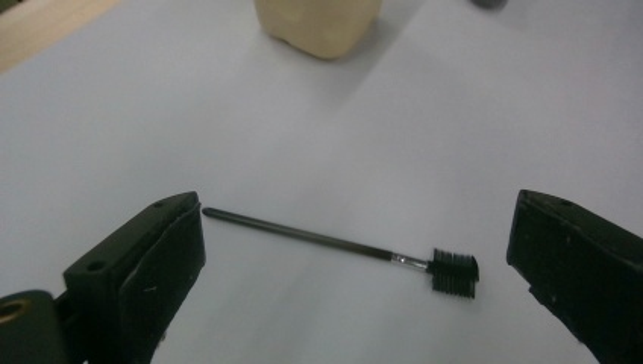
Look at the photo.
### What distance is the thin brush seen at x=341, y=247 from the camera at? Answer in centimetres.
Depth: 19.2 cm.

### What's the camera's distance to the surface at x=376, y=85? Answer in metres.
It's 0.246 m away.

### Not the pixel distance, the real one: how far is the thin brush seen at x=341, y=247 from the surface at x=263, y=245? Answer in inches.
About 1.8 in apart.

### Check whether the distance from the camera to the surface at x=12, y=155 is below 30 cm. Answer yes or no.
Yes.

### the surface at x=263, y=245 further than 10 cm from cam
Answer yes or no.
Yes.

